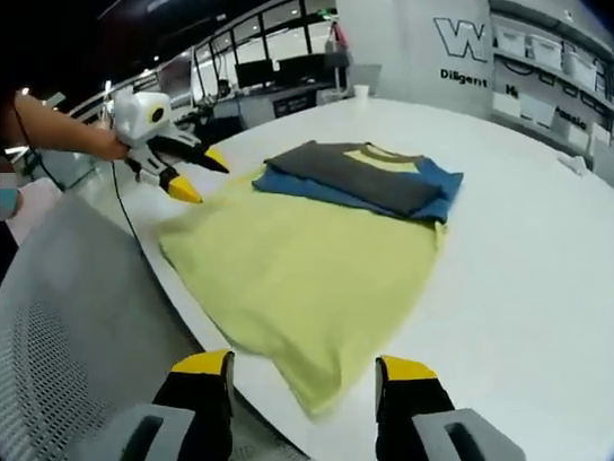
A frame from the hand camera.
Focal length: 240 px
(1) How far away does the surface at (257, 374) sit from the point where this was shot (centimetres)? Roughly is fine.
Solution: Its depth is about 16 centimetres.
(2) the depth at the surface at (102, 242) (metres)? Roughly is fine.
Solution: Estimated at 0.25 metres.
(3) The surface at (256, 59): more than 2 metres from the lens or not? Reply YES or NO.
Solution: YES.
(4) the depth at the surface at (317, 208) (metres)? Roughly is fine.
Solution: 0.32 metres, roughly.
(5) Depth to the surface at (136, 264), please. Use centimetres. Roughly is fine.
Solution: The depth is 28 centimetres.
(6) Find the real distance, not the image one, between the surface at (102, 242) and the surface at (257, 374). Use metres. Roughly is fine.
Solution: Just about 0.29 metres.
